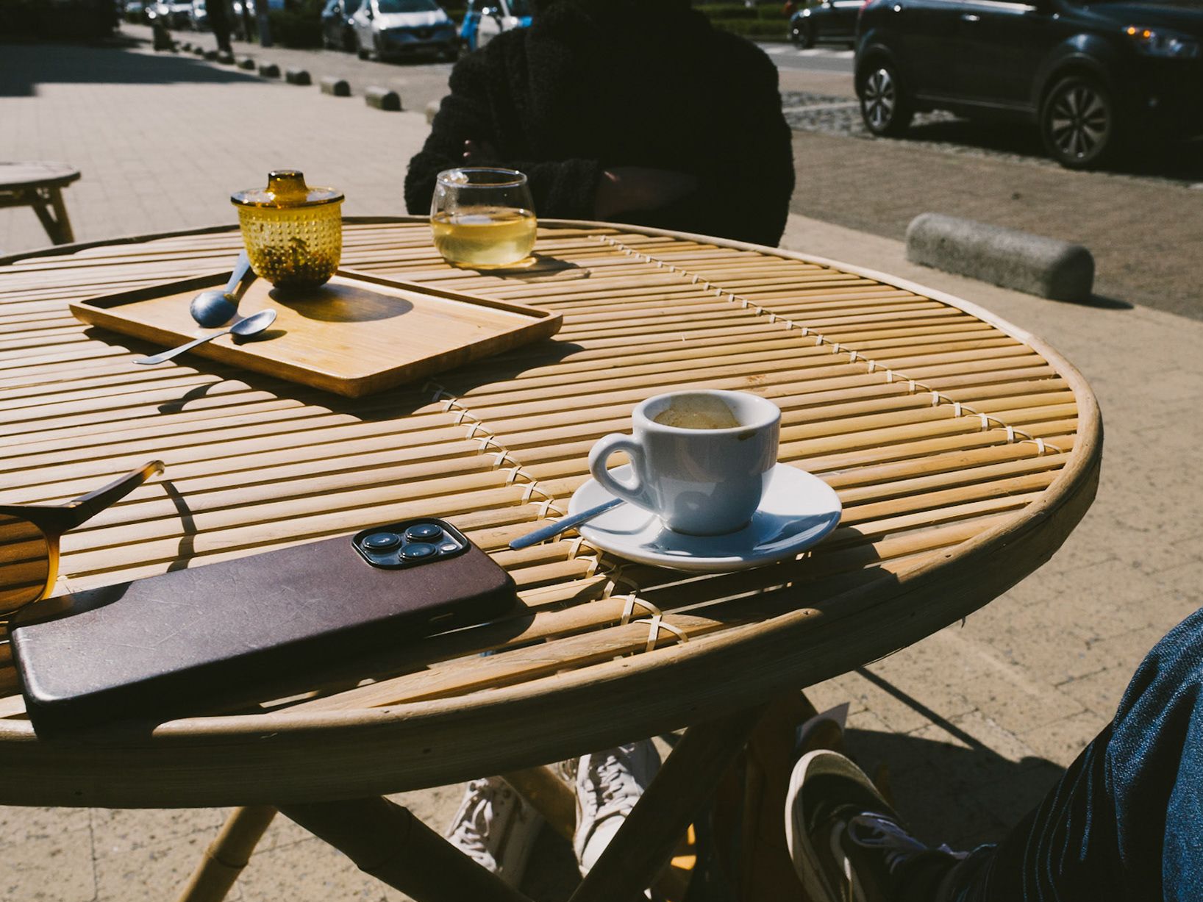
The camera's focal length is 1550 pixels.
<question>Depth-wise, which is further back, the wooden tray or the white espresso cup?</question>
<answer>The wooden tray</answer>
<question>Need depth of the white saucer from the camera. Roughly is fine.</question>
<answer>65 cm</answer>
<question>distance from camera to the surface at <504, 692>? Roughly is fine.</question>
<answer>58 cm</answer>
